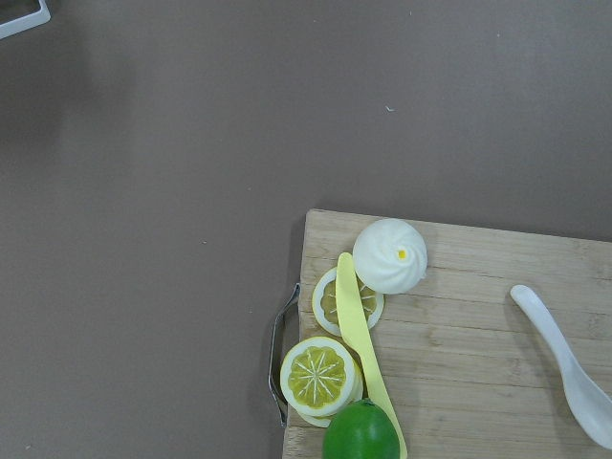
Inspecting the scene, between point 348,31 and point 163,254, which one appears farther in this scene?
point 348,31

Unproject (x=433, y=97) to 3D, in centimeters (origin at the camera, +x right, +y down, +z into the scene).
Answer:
(11.6, -12.2, 40.4)

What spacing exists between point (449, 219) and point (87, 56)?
343mm

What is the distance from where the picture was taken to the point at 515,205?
1.323 feet

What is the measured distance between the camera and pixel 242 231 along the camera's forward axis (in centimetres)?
37.5

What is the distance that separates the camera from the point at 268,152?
1.261 feet

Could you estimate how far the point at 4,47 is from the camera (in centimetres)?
36.9

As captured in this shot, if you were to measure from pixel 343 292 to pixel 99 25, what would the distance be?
307mm

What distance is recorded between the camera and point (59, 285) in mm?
356

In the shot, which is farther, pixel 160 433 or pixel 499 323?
pixel 499 323

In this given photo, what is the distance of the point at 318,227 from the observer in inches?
14.46

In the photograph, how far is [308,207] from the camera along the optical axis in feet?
1.258

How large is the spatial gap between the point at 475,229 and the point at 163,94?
29.2cm

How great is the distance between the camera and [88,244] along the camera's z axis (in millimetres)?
362

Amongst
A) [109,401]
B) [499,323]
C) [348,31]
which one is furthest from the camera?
[348,31]

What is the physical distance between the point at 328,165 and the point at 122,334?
220 mm

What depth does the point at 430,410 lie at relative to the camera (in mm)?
362

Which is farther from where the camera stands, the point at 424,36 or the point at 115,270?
the point at 424,36

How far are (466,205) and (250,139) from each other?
0.201m

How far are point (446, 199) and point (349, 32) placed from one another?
0.175 metres

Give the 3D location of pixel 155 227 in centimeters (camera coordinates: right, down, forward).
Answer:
(-12.5, -0.4, 36.8)

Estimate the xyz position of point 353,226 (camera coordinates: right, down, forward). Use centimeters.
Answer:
(3.9, -0.4, 37.0)

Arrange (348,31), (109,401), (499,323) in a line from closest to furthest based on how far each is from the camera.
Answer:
(109,401)
(499,323)
(348,31)
